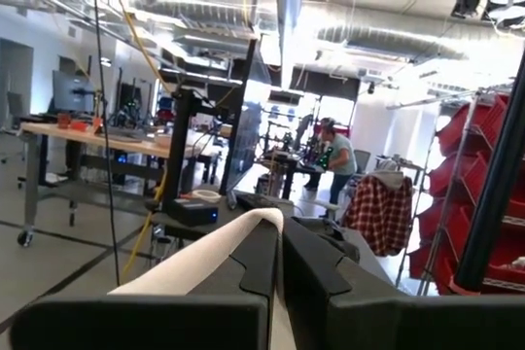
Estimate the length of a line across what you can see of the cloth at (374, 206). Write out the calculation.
Physical span ≈ 52.0 cm
Endpoints: (354, 197), (410, 224)
Span in the image = √((410 - 354)² + (224 - 197)²) = 62 px
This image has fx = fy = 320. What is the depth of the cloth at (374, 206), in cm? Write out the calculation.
Distance = focal length × physical span / span in the image = 320 × 52.0 / 62 = 268.4 cm
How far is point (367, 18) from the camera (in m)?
3.758
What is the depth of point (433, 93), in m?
4.508
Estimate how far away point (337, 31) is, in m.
3.856
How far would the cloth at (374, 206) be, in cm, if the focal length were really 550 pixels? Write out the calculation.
Distance = focal length × physical span / span in the image = 550 × 52.0 / 62 = 461.3 cm
